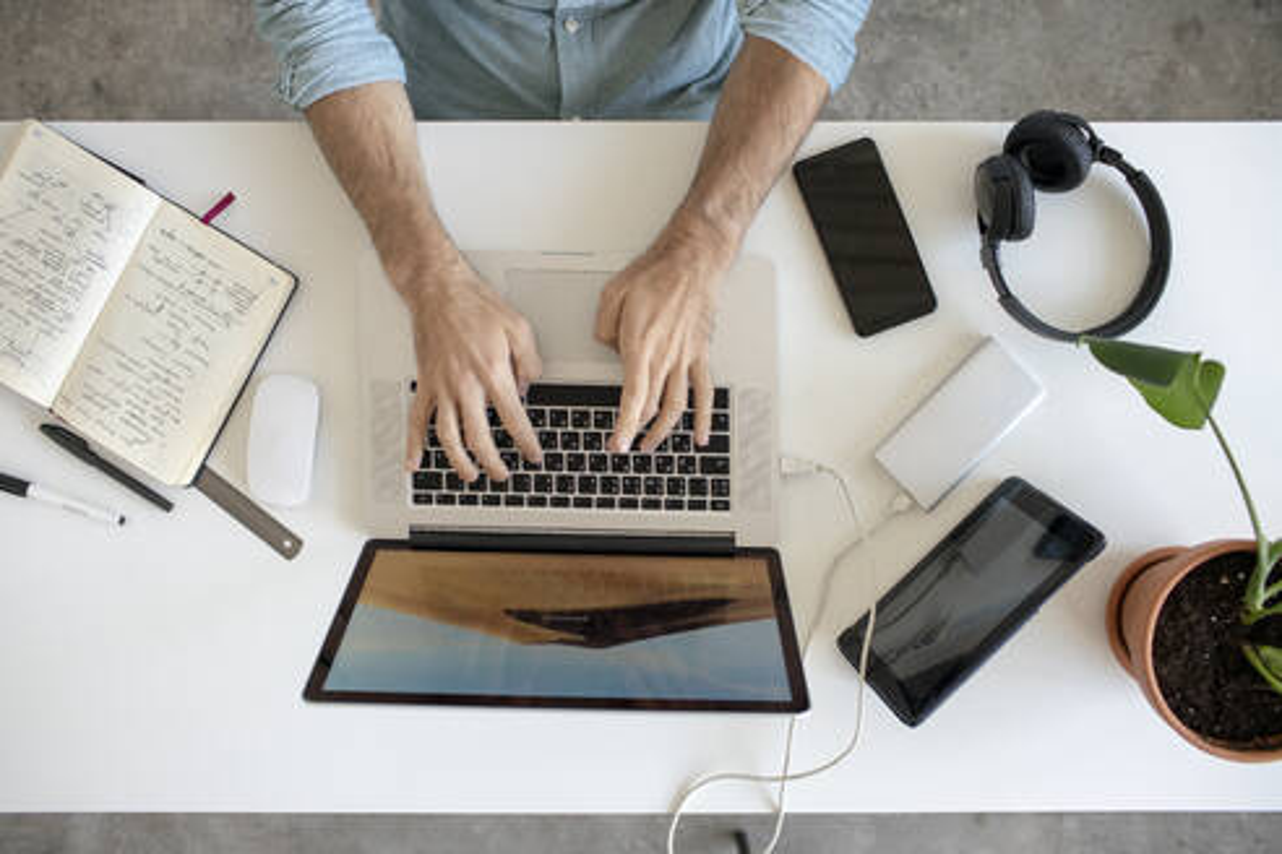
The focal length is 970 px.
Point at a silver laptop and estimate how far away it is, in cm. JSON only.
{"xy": [582, 420], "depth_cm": 82.3}
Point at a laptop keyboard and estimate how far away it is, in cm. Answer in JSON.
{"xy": [587, 462], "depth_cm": 81.7}
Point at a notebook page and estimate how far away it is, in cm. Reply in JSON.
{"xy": [173, 347], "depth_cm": 85.9}
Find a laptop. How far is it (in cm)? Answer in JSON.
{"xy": [571, 524], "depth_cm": 81.2}
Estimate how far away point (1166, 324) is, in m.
0.852
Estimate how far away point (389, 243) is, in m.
0.842
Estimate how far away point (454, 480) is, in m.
0.823
